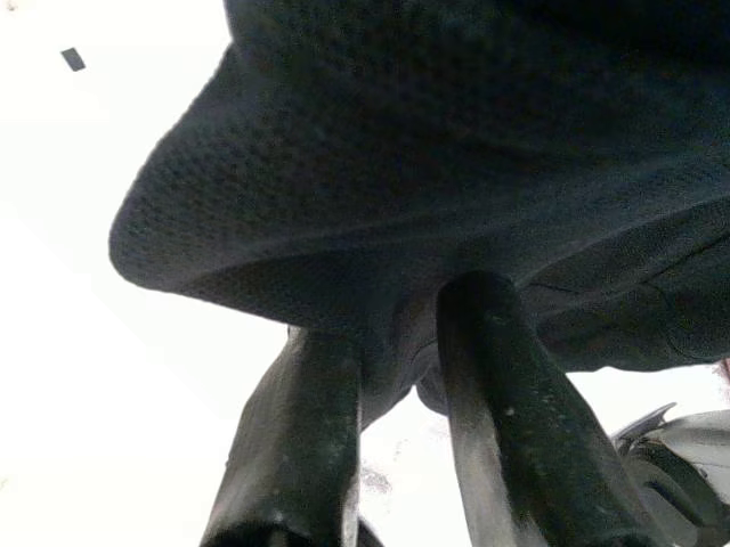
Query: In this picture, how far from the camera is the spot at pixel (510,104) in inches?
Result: approx. 2.7 in
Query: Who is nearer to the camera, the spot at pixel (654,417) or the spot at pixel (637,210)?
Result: the spot at pixel (637,210)
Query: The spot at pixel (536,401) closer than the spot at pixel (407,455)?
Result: yep
